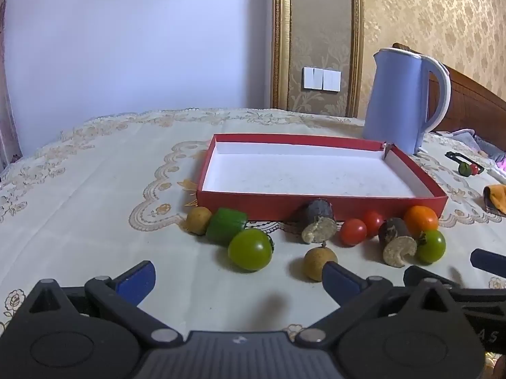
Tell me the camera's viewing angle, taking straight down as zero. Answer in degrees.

60 deg.

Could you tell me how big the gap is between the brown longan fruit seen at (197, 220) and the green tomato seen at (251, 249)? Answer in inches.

1.7in.

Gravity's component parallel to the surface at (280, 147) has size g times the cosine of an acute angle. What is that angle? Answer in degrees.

18 deg.

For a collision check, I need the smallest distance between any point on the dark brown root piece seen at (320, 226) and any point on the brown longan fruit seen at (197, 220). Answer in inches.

3.4in.

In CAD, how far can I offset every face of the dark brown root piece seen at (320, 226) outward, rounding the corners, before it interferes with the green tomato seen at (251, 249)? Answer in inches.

1.6in.

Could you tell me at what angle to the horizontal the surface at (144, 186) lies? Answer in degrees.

0 deg.

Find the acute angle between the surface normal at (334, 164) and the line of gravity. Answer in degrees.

2 deg.

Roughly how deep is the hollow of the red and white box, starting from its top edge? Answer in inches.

1.3in.

